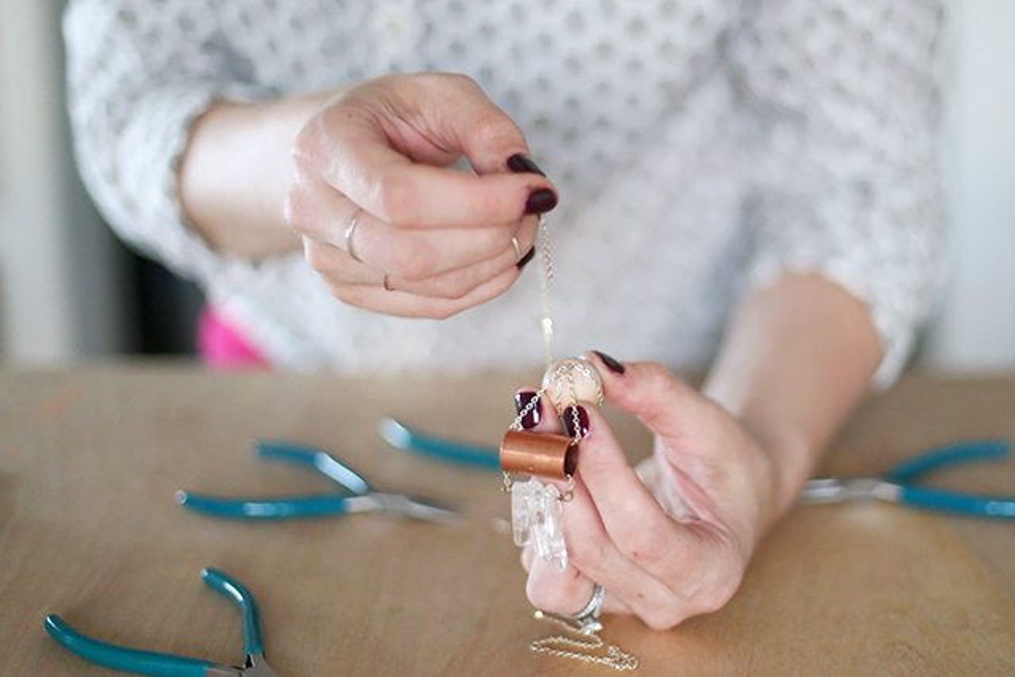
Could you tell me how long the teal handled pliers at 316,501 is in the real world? 11.3cm.
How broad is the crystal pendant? 1.9cm.
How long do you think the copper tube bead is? 2.6cm.
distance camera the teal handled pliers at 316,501 79.4cm.
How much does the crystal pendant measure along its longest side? 3.3cm.
